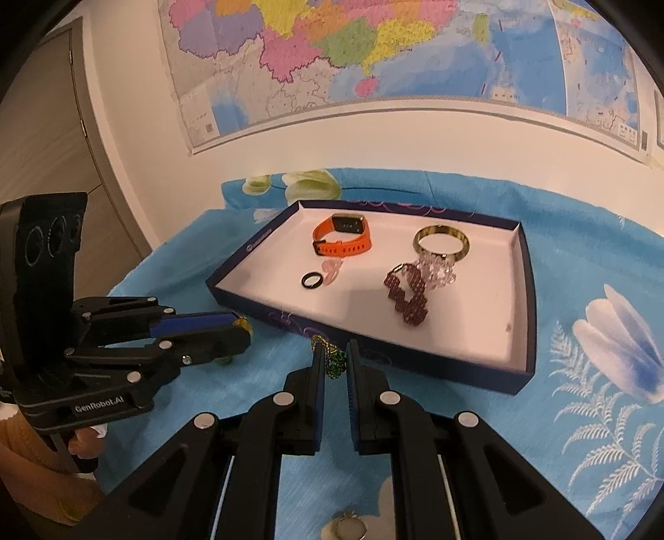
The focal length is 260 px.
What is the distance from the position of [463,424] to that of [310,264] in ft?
0.78

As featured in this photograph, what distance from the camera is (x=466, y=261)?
0.765 ft

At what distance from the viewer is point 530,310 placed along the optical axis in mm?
148

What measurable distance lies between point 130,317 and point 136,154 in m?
1.05

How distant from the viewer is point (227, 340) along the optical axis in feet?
0.43

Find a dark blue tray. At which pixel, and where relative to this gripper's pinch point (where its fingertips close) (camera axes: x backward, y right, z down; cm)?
[527, 299], offset (-3.1, 15.3, -2.7)

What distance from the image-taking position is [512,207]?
26.5 cm

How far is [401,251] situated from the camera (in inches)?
10.47

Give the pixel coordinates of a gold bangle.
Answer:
[442,245]

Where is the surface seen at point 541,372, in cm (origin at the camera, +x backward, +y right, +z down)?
(-13.3, 15.3, 6.3)

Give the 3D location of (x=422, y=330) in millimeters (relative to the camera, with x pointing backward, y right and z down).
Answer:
(-189, 70, 33)

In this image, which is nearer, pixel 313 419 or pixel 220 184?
pixel 313 419

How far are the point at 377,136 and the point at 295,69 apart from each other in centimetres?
18.0

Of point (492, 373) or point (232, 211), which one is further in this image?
point (232, 211)

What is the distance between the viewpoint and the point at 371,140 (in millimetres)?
335

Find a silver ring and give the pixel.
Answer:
[347,526]

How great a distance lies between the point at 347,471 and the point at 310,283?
178mm

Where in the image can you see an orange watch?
[342,239]

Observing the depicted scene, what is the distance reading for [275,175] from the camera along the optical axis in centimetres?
45.6

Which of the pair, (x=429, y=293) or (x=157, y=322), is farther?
(x=429, y=293)

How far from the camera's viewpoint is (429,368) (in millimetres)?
152

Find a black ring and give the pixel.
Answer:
[312,279]
